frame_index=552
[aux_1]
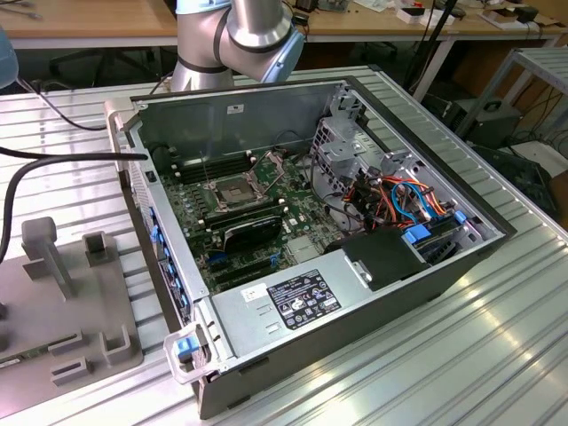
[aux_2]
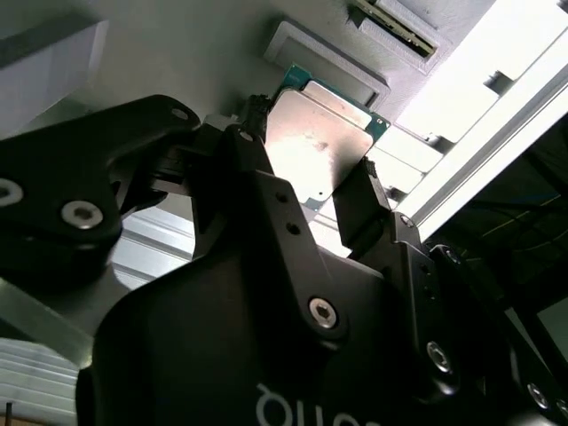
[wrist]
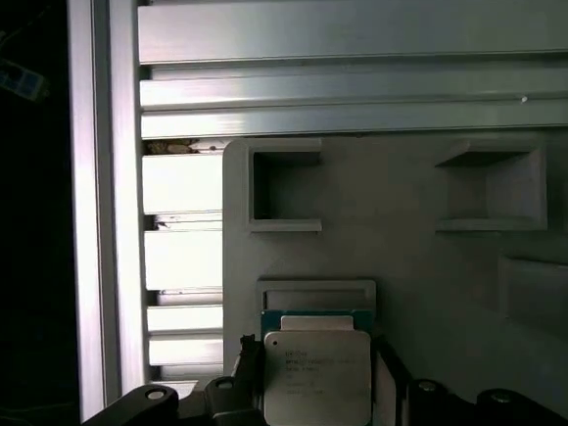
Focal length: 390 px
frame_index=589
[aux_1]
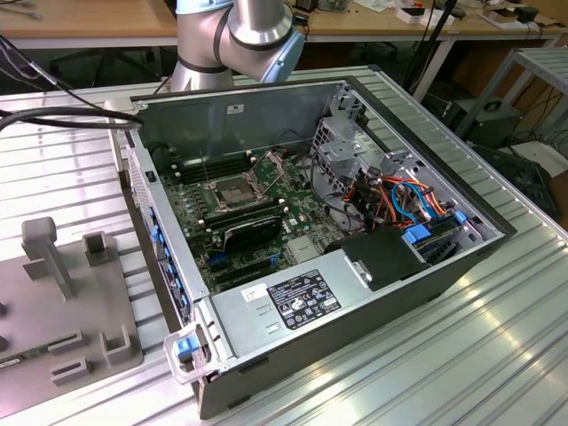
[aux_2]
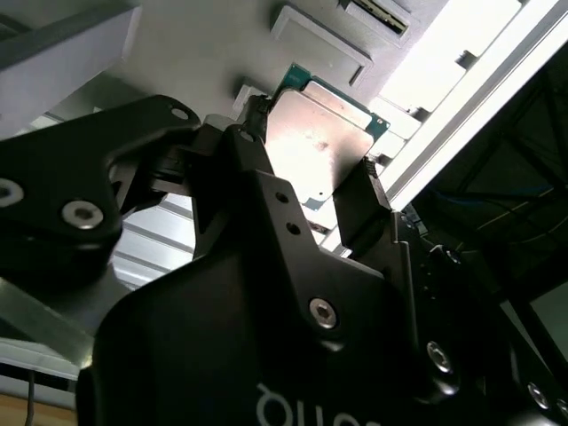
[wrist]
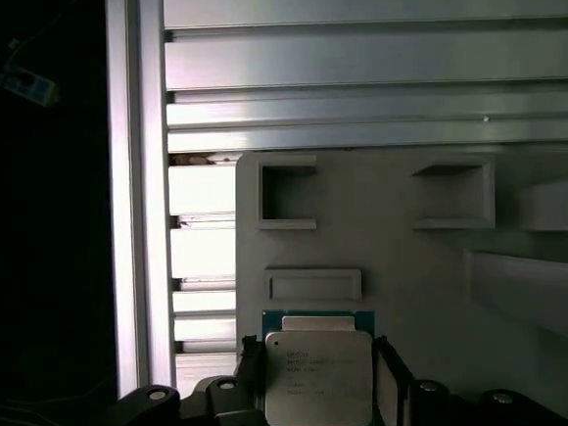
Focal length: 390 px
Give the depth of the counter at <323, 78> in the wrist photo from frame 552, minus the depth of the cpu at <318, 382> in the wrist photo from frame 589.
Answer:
0.059 m.
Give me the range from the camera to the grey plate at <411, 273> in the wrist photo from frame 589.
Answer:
~0.238 m.
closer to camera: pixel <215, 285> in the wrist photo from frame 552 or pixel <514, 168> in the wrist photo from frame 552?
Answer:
Pixel <514, 168> in the wrist photo from frame 552.
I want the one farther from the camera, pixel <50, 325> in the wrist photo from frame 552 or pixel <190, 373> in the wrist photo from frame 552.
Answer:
Pixel <50, 325> in the wrist photo from frame 552.
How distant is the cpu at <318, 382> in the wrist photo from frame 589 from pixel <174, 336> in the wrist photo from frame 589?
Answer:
~0.130 m.
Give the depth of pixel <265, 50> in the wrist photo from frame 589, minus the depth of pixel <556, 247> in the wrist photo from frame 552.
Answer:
0.055 m.
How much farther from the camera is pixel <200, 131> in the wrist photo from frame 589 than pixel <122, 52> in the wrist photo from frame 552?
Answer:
0.041 m.
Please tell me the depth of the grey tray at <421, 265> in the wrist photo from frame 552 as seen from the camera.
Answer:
~0.196 m.
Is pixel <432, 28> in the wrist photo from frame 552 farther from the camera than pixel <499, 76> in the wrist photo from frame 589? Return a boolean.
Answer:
False
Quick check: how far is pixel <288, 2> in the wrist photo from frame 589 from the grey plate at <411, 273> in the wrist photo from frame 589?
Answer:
~0.190 m.
